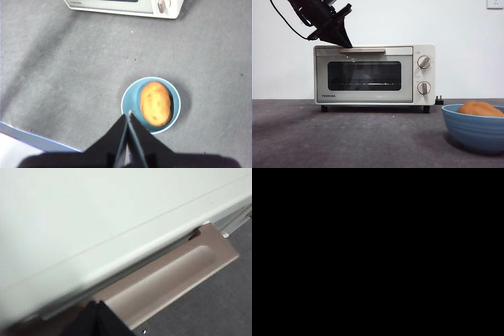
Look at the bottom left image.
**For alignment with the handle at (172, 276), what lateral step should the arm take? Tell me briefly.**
Close to 1.5 in to the right.

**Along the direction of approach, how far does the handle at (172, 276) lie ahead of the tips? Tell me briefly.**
Roughly 1.5 in ahead of the tips.

